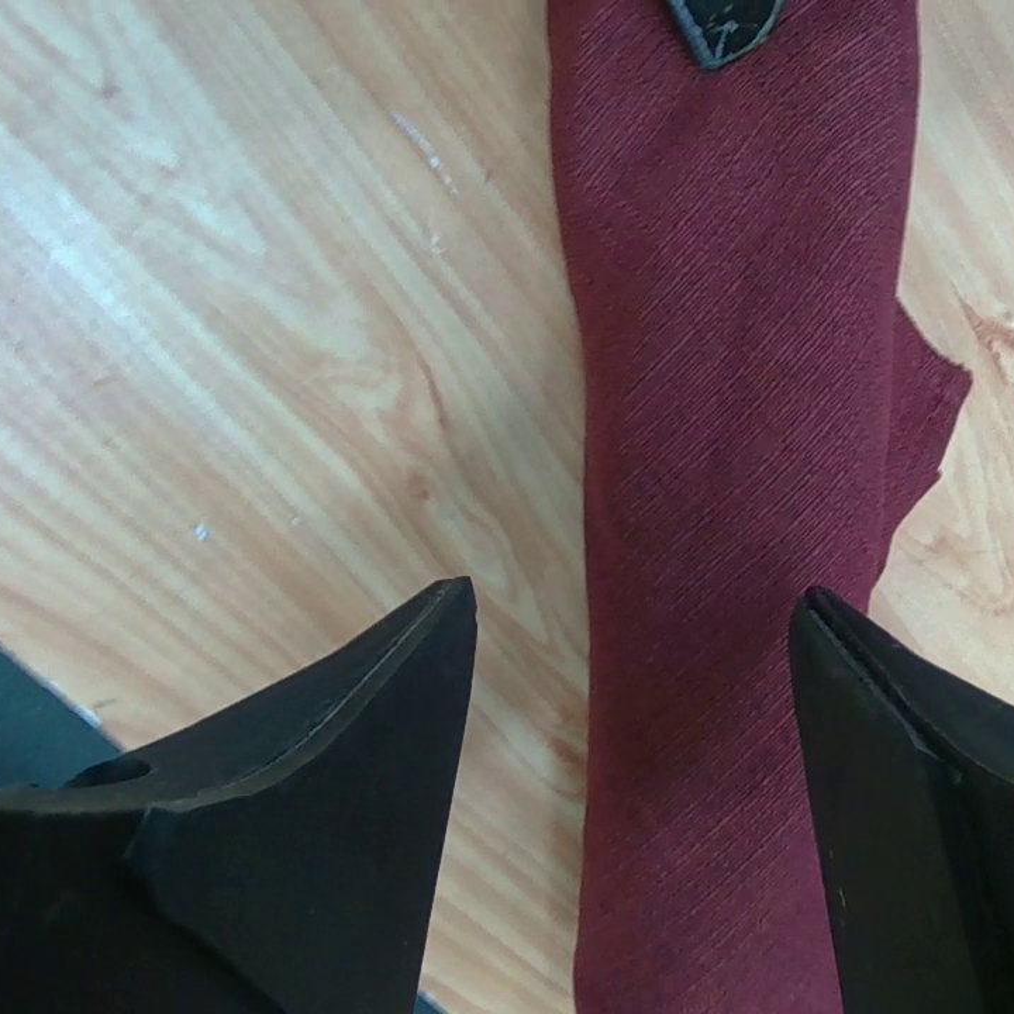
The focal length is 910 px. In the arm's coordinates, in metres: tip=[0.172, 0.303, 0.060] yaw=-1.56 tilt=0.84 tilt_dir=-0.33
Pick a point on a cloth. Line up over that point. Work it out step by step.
Cloth: at (772, 389)
Going straight down, the gripper lands at: (584, 581)
Error right in the picture ≈ 0.029 m
Error up in the picture ≈ 0.036 m
Picture right, in the arm's axes = (cos(yaw), sin(yaw)) = (cos(-1.56), sin(-1.56)) = (0.011, -1.000)
Picture up, in the arm's axes = (-sin(yaw), cos(yaw)) = (1.000, 0.011)
Move = error right · picture right + error up · picture up = 0.029 · (0.011, -1.000) + 0.036 · (1.000, 0.011) = (0.036, -0.029) m
Target = tip + move = (0.172, 0.303) + (0.036, -0.029) = (0.208, 0.274) m
Distance to move = √(0.036² + (-0.029)²) = 0.046 m
Lined up already (within 0.02 m)? 0.046 ≥ 0.02, so no
